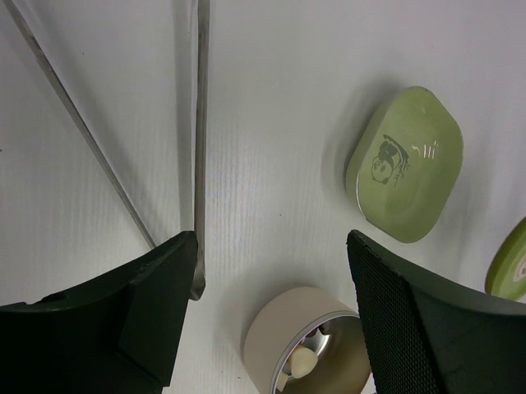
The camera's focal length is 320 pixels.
Q1. Camera view: the green lid at [506, 272] left or right of the gripper? Answer in JSON.
A1. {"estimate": "right"}

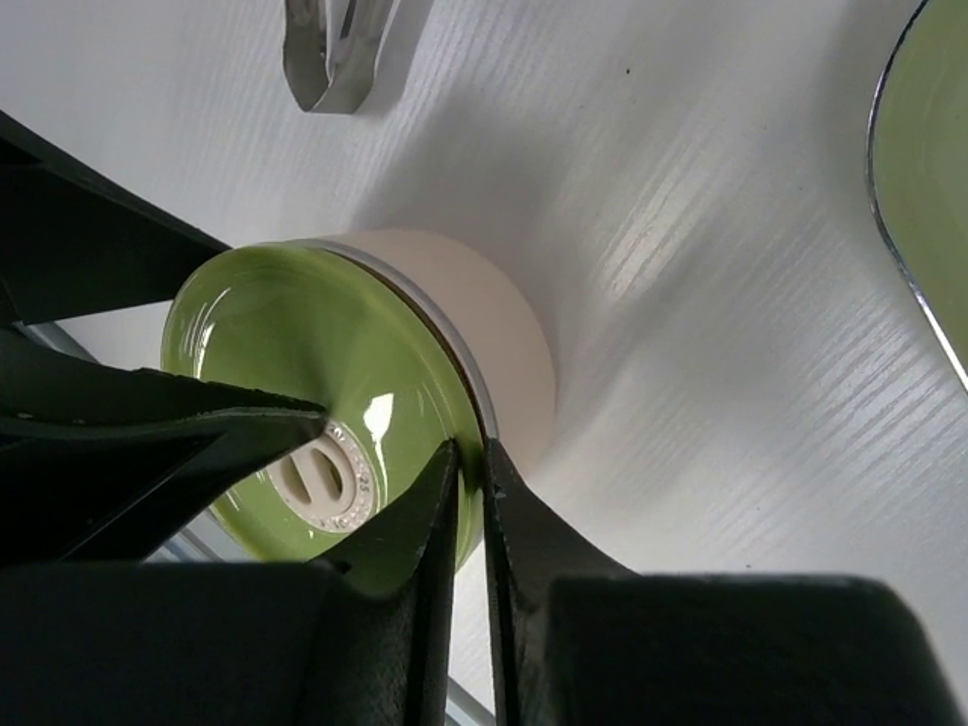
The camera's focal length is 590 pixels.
Q2. Camera view: the round green lid at [291, 318] left or right of the gripper? Answer in JSON.
A2. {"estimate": "left"}

